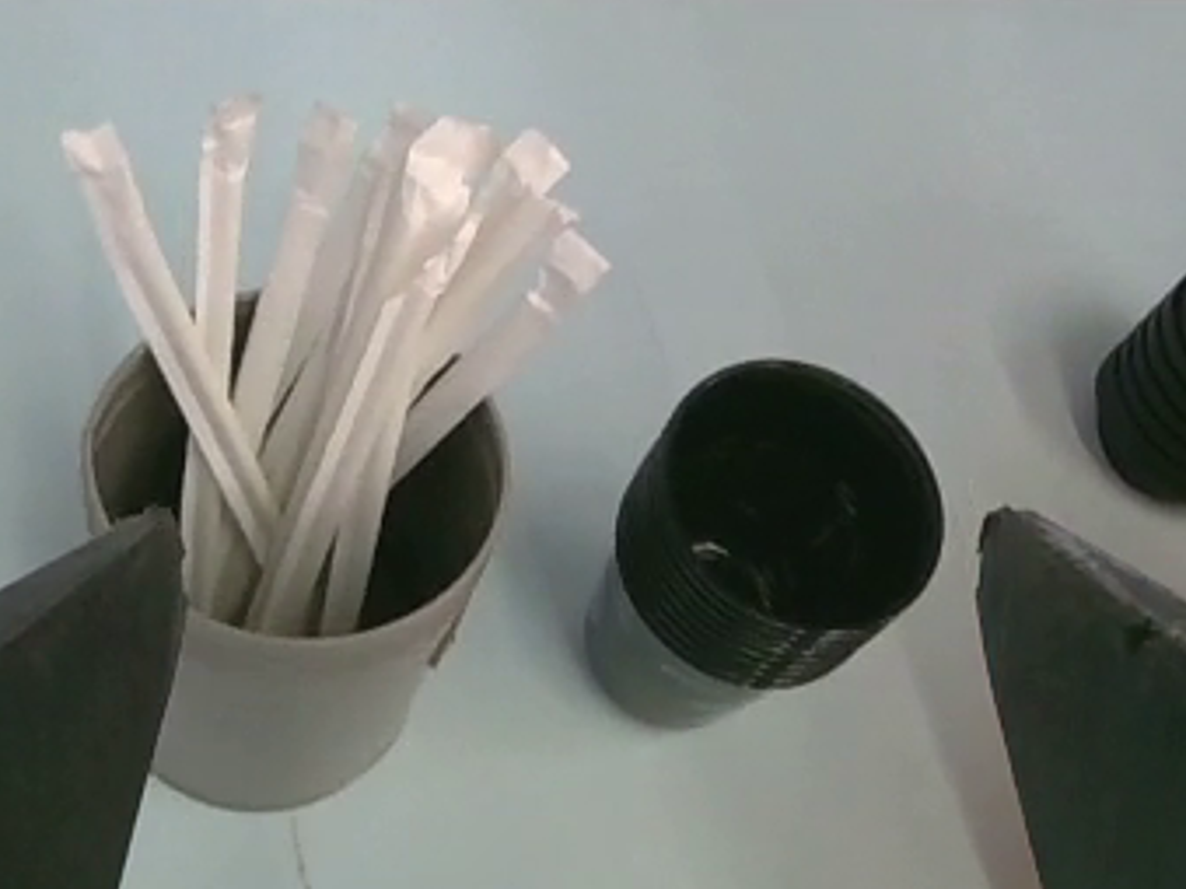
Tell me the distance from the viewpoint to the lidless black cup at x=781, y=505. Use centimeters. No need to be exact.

46

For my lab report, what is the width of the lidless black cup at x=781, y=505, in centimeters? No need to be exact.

8

